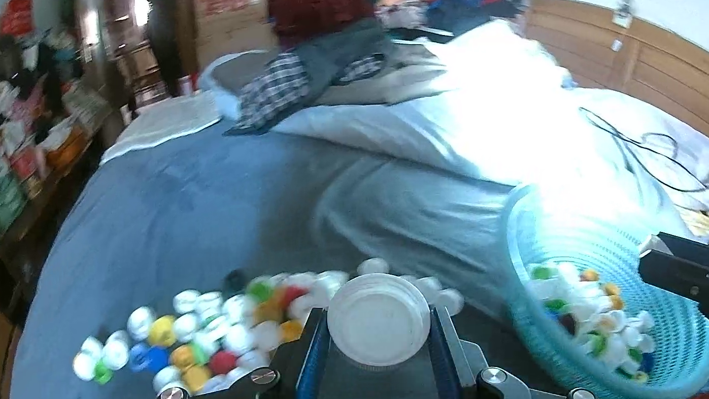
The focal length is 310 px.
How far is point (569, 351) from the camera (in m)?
0.203
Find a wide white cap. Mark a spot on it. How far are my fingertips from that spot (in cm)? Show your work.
Where the fingertips would meet: at (374, 320), depth ~ 13.1 cm
Wide white cap: at (377, 319), depth ~ 11.1 cm
Forward = object depth - fingertip depth = 11.1 - 13.1 = -2.0 cm
Right of the fingertips ~ 0.1 cm
Down from the fingertips ~ -0.6 cm
Total distance = sqrt(forward**2 + right**2 + down**2) = sqrt((-2.0)**2 + 0.1**2 + (-0.6)**2) = 2.1 cm
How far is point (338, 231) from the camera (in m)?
0.455
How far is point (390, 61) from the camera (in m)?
0.866
